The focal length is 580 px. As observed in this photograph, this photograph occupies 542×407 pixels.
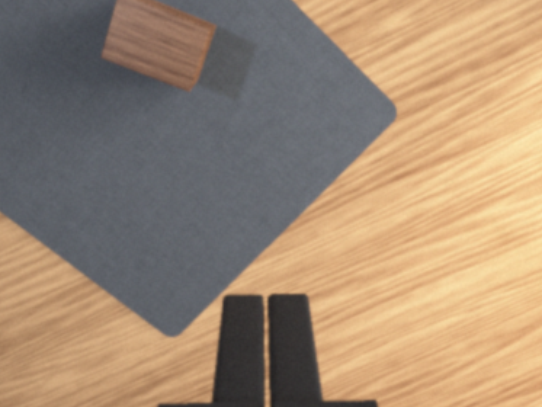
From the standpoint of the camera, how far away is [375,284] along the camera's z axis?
0.550 metres

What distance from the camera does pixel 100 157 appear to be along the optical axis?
0.502m

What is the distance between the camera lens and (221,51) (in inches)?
18.76

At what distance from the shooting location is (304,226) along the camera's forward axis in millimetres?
529

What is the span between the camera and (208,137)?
19.64 inches

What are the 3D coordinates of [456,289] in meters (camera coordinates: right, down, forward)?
(0.177, 0.082, 0.554)

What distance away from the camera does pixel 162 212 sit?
1.705ft

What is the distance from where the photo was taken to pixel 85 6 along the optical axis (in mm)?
463

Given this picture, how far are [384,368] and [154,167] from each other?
0.301m

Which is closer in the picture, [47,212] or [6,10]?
[6,10]

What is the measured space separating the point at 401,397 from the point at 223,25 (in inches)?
15.80

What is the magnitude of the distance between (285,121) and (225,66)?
6.7 centimetres

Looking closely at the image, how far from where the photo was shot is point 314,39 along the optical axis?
476 millimetres

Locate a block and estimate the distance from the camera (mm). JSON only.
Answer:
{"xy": [157, 39], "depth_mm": 407}

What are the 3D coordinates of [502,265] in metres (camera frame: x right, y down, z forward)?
(0.217, 0.058, 0.546)

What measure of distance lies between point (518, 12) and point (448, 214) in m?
0.175
